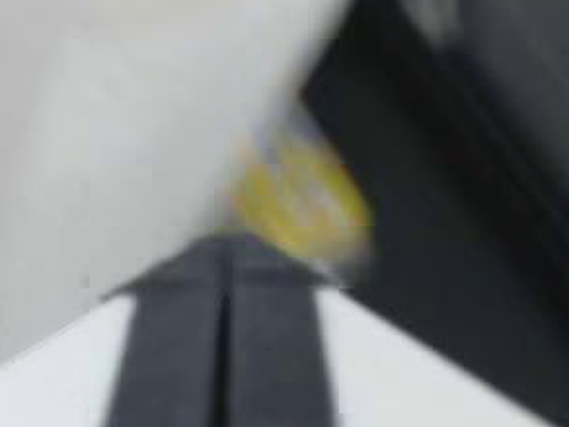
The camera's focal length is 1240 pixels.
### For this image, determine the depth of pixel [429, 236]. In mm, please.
579

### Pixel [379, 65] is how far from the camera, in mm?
627

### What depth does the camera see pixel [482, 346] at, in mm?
557

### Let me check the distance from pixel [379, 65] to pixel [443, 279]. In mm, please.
122

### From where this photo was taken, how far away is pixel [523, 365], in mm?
561

